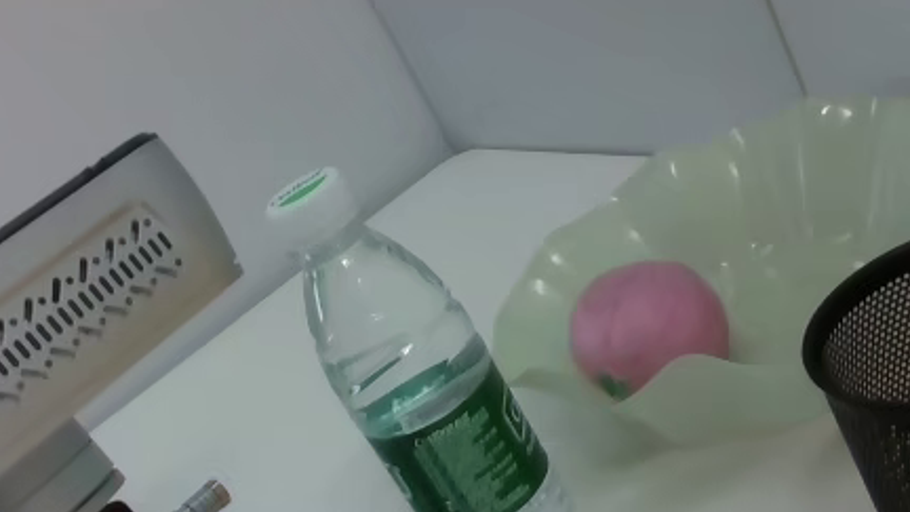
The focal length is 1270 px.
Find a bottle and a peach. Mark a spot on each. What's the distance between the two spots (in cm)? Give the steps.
Bottle: at (428, 401), depth ≈ 48.4 cm
Peach: at (649, 327), depth ≈ 53.0 cm
Gap in the image plane ≈ 9.8 cm
Depth gap = 53.0 − 48.4 = 4.6 cm
Distance = √(gap in the image plane² + depth gap²) = √(9.8² + 4.6²) = 10.8 cm
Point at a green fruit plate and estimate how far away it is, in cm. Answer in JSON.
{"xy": [839, 167], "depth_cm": 59.2}
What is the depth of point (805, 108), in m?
0.61
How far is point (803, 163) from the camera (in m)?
0.61
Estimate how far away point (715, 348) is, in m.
0.54
